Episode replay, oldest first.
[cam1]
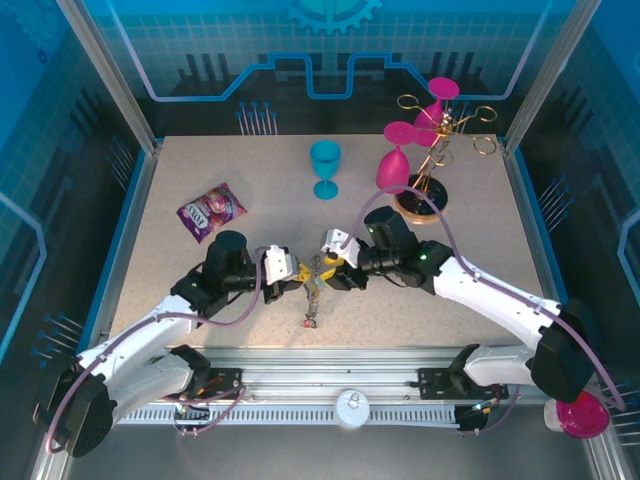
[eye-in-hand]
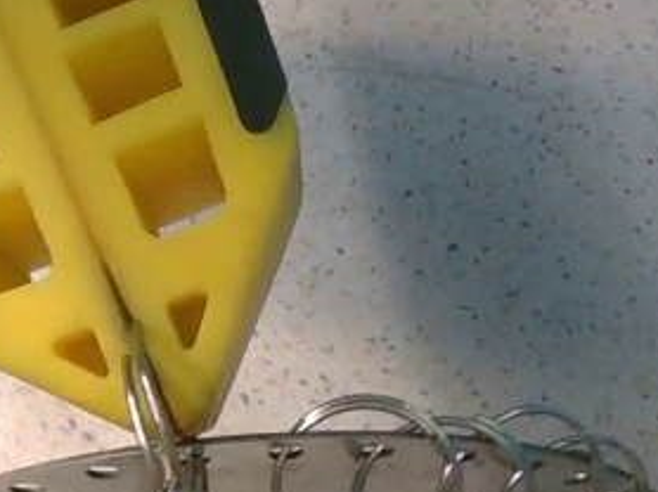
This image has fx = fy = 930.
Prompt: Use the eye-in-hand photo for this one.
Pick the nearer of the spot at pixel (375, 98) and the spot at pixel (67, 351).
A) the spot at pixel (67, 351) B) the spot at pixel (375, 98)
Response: A) the spot at pixel (67, 351)

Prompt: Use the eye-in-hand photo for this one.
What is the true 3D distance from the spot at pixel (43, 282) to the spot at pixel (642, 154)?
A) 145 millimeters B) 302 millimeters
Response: B) 302 millimeters

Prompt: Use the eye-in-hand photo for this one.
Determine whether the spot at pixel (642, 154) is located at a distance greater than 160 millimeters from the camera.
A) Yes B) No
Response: A) Yes

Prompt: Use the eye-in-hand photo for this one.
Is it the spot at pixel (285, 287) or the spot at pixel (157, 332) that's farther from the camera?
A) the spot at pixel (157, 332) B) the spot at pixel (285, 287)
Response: B) the spot at pixel (285, 287)

